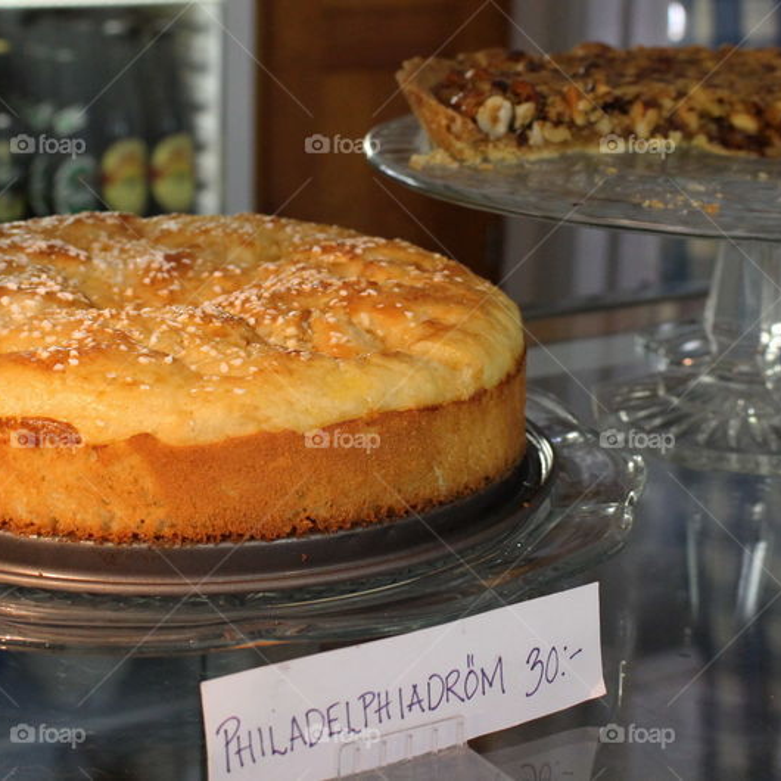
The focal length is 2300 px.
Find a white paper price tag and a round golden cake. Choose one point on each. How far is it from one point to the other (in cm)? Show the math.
White paper price tag: pixel (404, 693), depth ≈ 73.8 cm
Round golden cake: pixel (171, 377), depth ≈ 76.6 cm
Gap in the image plane ≈ 12.7 cm
Depth gap = 76.6 - 73.8 = 2.8 cm
Total distance = sqrt(gap in the image plane^2 + depth gap^2) = sqrt(12.7^2 + 2.8^2) = 13.0 cm
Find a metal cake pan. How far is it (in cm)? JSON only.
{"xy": [176, 559], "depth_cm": 75.5}
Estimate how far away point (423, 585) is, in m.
0.758
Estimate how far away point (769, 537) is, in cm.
93.0
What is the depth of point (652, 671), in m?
0.818
